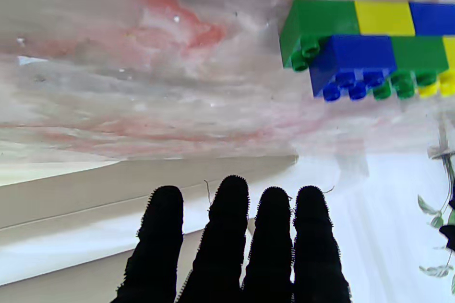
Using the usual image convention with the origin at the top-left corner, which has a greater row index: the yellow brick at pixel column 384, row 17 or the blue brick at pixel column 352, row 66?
The blue brick
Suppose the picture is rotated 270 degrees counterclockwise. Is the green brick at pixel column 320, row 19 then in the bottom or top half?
Bottom
